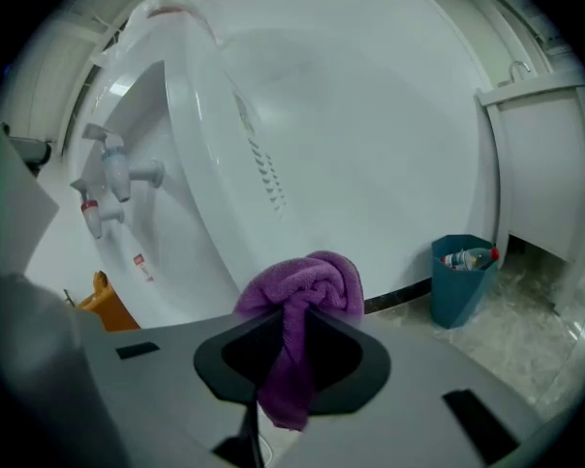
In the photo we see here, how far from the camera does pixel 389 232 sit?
425 mm

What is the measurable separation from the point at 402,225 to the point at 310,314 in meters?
0.482

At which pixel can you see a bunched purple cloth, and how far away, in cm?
(308, 288), 10.1 cm

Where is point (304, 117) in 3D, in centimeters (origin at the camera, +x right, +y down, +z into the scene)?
(3.1, -34.1, 36.1)

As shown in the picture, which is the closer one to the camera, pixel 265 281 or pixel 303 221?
pixel 265 281

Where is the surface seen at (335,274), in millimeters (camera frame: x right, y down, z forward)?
(31, 29, 101)

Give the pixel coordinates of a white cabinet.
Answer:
(544,163)

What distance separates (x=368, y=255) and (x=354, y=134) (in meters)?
0.386

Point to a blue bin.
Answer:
(459, 279)

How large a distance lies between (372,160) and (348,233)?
236 millimetres

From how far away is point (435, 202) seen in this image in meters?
0.372

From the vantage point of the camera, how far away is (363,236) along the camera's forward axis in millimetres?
439

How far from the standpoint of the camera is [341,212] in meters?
0.425

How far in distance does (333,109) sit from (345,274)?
1.537 feet

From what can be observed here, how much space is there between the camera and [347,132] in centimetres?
35.7

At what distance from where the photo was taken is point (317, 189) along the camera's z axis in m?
0.414

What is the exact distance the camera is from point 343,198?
41.3 centimetres

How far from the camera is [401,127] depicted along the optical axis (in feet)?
1.060

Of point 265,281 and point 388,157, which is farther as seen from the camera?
point 388,157
